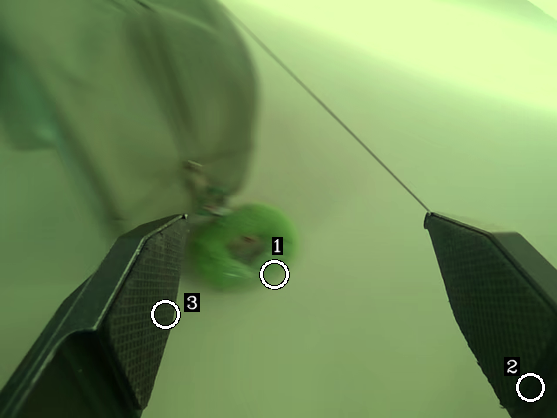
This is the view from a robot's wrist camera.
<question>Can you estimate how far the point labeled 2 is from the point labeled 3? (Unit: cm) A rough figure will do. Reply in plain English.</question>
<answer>I'd say 7 cm.</answer>
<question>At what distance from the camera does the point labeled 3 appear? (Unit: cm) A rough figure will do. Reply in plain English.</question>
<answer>Roughly 8 cm from the viewpoint.</answer>
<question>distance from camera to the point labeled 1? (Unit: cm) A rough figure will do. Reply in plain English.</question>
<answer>21 cm or so.</answer>
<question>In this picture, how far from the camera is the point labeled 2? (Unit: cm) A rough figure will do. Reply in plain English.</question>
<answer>About 6 cm from the camera.</answer>
